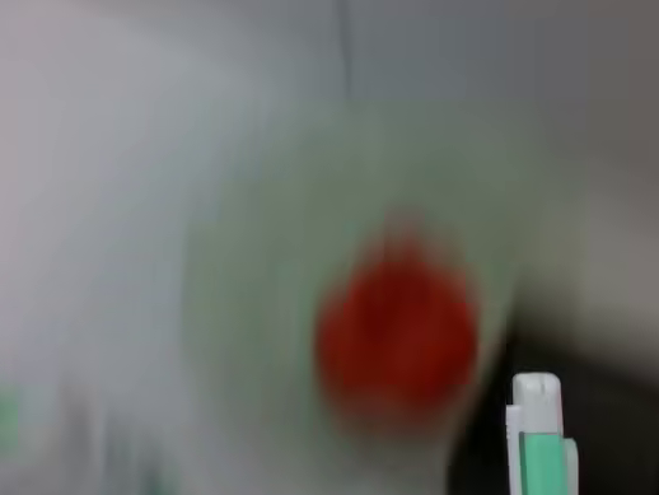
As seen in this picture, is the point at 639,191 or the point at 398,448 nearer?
the point at 398,448

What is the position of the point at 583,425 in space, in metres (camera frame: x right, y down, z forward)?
(0.119, 0.084, 0.361)

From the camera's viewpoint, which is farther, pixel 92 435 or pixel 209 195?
pixel 209 195

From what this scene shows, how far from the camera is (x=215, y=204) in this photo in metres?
0.49

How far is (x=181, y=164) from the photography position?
51.5 cm

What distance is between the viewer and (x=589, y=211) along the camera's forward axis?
439 millimetres

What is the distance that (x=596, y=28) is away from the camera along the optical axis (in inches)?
17.00

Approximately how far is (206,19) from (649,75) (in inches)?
13.43

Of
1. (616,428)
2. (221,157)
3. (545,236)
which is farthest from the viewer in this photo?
(221,157)

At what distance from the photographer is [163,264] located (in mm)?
467

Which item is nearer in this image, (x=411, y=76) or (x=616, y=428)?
(x=616, y=428)

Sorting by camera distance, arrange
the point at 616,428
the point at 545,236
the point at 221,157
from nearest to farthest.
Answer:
the point at 616,428
the point at 545,236
the point at 221,157

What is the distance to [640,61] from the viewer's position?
0.43 metres

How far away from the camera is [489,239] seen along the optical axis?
43.5 cm

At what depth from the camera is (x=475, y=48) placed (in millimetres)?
493

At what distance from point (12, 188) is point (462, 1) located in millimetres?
319

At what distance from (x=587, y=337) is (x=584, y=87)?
0.530 ft

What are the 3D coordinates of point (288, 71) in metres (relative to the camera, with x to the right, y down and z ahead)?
(-0.030, -0.126, 0.554)

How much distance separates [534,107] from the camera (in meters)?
0.48

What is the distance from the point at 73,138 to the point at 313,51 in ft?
0.60

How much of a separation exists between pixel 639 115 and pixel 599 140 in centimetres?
2.7

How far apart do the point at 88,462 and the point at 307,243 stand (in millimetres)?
165

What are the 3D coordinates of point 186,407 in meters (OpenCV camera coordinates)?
(-0.074, 0.083, 0.404)
